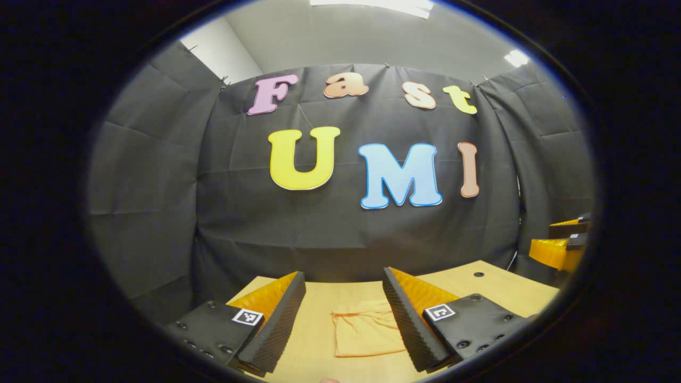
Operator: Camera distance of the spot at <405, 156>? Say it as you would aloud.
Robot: Seventy-four centimetres
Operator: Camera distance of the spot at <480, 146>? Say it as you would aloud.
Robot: Seventy-four centimetres
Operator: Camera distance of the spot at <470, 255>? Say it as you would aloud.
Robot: Seventy-one centimetres
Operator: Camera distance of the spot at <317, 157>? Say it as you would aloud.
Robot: Seventy-five centimetres
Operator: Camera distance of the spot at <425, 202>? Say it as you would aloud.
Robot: Seventy-one centimetres
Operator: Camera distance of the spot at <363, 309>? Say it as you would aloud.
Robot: Forty-five centimetres
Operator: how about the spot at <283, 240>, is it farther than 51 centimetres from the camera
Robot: Yep
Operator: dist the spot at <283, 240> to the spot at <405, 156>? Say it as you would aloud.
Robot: Seventy-one centimetres
